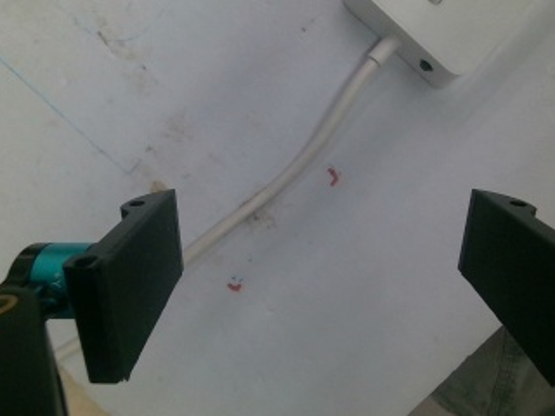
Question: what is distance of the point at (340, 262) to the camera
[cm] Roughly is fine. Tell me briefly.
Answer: The point at (340, 262) appears at a camera distance of 25 centimetres.

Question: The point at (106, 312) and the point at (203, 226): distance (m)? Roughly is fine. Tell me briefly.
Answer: The distance separating the point at (106, 312) and the point at (203, 226) is roughly 0.18 metres.

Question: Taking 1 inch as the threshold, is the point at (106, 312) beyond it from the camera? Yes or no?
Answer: Yes

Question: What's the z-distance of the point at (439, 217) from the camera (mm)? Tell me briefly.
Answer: Looking through the camera, the point at (439, 217) is about 238 millimetres away.

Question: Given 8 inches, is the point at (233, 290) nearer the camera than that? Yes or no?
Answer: No

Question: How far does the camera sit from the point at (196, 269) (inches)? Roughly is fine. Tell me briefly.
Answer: In camera coordinates, the point at (196, 269) has a depth of 10 inches.

